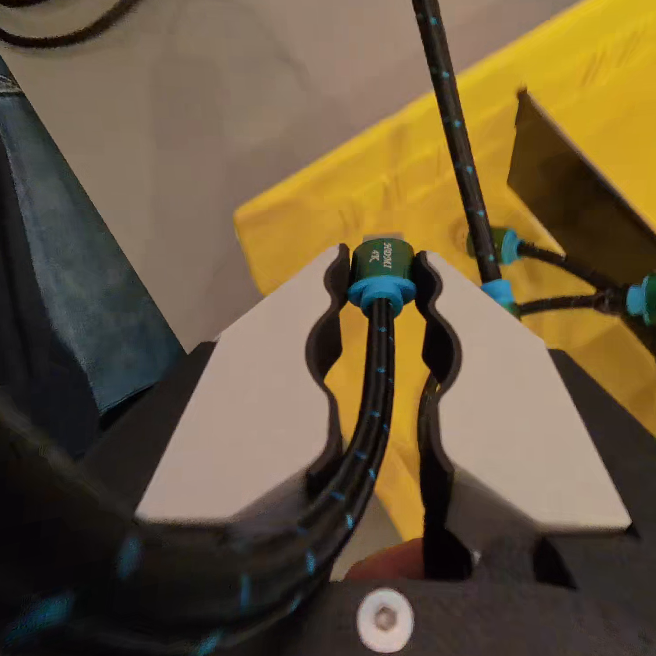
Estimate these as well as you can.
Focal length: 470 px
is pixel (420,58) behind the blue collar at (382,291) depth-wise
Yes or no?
Yes

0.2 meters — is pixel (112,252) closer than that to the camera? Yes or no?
No

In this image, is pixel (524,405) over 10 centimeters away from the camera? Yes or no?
No

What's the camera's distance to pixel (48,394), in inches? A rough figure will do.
Approximately 15 inches

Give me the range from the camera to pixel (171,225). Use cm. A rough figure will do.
Approximately 31 centimeters

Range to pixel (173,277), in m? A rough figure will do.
Approximately 0.31 meters

